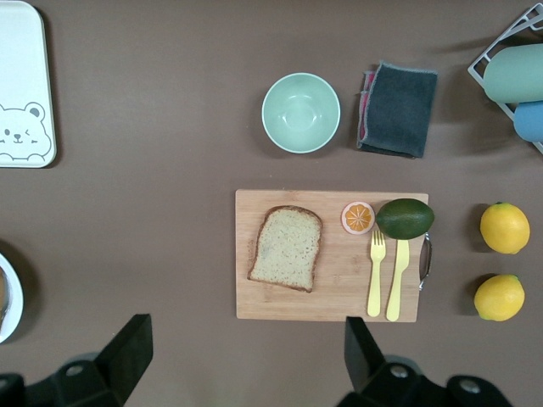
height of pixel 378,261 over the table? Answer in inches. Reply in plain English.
Pixel 378,261 is 0.7 in above the table.
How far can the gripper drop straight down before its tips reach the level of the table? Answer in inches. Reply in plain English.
To bring its tips level with the table, the hand must descend 16.7 in.
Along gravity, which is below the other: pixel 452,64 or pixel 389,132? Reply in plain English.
The one that's lower is pixel 452,64.
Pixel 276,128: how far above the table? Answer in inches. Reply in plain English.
Pixel 276,128 is 1.0 in above the table.
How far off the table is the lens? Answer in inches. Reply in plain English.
The camera is 22.7 in above the table.
